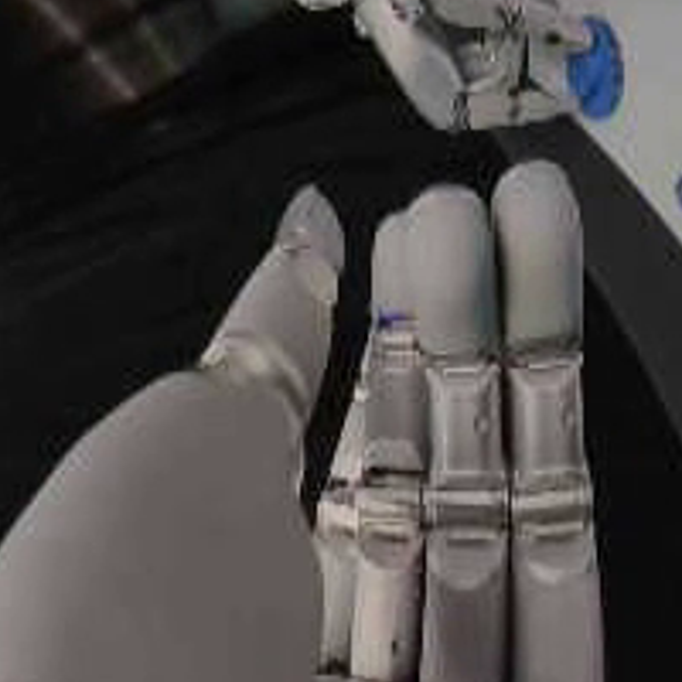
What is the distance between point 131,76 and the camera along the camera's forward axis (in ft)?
3.423

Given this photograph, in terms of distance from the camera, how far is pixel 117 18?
3.111 feet

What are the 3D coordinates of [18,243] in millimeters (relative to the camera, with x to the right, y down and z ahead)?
(-883, -241, 1082)

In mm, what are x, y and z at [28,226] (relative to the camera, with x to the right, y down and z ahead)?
(-869, -284, 1112)

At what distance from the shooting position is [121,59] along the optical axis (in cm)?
101.1

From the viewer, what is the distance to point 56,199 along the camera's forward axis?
3.674 ft

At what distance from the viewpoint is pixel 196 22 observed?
1004 mm

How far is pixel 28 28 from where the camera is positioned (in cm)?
89.2

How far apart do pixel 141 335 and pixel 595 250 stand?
29.19 inches

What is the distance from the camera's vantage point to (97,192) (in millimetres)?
1092

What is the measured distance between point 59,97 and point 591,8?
1208mm

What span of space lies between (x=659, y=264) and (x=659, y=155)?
0.062 metres

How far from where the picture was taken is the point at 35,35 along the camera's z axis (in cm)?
90.6

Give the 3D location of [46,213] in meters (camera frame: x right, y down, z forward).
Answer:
(-0.814, -0.311, 1.119)

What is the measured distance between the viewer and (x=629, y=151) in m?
0.297

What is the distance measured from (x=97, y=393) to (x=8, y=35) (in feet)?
2.635
